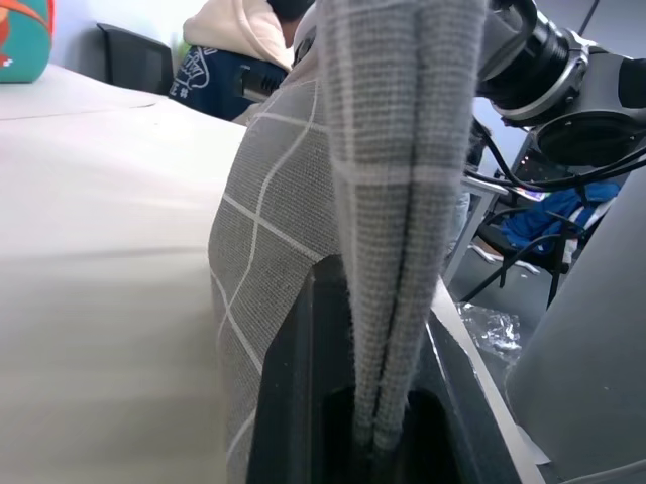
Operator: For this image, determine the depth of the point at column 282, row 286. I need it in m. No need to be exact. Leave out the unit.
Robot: 0.11
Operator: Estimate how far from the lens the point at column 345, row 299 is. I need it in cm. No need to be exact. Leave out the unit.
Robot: 7
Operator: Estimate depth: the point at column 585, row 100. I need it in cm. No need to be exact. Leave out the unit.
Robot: 27
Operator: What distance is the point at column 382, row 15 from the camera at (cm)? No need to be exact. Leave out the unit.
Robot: 6
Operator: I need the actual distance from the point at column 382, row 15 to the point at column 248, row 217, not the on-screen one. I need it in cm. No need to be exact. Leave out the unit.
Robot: 8
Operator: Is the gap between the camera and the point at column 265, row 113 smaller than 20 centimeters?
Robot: Yes
